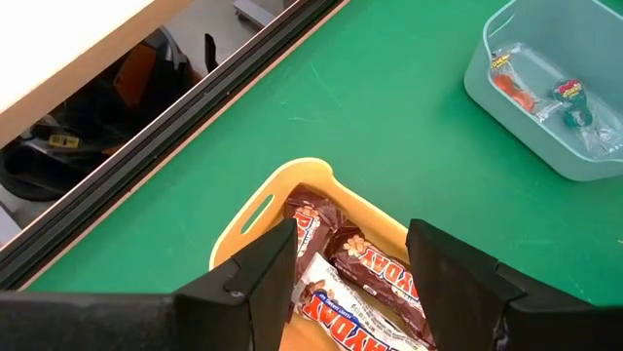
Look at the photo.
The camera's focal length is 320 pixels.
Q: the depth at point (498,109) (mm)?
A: approximately 261 mm
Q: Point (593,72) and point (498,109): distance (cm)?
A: approximately 9.7 cm
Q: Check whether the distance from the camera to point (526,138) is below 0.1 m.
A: no
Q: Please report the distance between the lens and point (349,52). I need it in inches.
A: approximately 11.9 in
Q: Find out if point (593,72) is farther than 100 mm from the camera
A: yes
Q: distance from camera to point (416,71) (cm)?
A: approximately 29.6 cm
